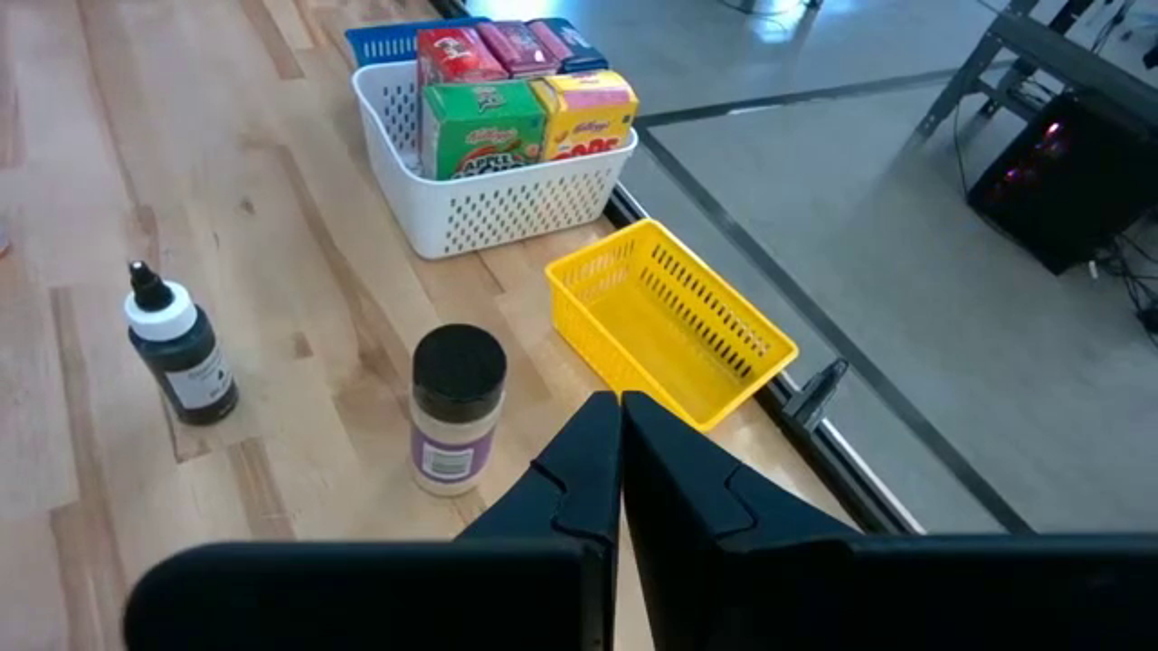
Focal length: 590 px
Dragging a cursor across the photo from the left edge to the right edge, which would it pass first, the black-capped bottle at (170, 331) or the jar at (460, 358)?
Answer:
the black-capped bottle
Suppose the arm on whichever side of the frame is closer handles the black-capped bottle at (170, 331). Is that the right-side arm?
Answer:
no
